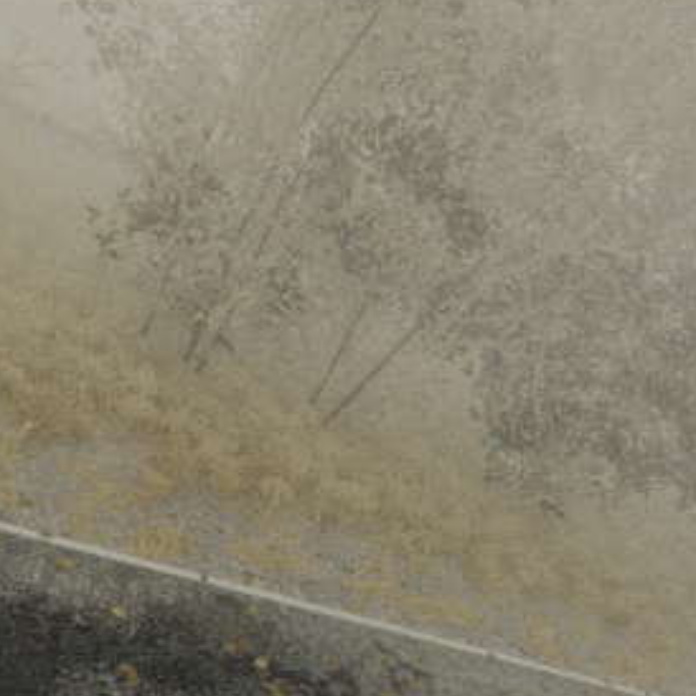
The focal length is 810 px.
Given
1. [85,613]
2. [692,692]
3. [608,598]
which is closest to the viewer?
[85,613]

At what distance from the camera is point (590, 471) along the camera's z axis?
613 inches

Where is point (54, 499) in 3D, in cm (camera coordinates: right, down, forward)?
(-310, 164, 841)

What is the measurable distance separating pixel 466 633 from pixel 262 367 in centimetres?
738

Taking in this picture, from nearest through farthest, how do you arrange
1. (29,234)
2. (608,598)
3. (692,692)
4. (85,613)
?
(85,613) < (692,692) < (608,598) < (29,234)

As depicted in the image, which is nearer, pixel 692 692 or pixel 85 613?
pixel 85 613

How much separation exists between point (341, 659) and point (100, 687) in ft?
9.40

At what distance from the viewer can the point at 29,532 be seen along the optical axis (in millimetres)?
7425

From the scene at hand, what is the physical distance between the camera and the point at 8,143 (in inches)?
1008

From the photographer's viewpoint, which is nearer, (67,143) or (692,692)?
(692,692)

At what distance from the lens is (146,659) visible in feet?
21.0

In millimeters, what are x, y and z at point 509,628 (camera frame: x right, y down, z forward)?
(2347, 4131, 11346)

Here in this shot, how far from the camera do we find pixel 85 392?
10826 millimetres

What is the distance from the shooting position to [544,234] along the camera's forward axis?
54.3ft

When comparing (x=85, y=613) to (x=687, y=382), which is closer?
(x=85, y=613)

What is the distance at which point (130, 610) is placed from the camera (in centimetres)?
696

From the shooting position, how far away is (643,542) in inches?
795

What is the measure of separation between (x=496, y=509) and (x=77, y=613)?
37.7 feet

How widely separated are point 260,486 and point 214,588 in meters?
2.44

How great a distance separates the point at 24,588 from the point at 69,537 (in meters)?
1.17

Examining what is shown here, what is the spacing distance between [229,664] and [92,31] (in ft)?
49.0

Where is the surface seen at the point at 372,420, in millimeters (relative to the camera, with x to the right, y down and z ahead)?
(513, 1677, 17446)

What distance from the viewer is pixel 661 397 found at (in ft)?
51.3
